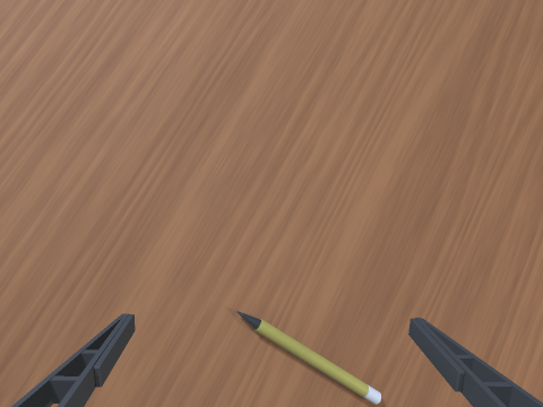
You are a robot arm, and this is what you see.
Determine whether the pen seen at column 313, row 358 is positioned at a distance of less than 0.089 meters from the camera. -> no
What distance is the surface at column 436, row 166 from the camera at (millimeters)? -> 264 millimeters
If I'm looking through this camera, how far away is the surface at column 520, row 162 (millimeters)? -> 282 millimeters
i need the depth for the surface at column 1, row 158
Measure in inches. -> 7.7 inches
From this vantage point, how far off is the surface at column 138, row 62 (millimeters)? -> 222 millimeters
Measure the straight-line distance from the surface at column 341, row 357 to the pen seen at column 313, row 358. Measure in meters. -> 0.024 meters
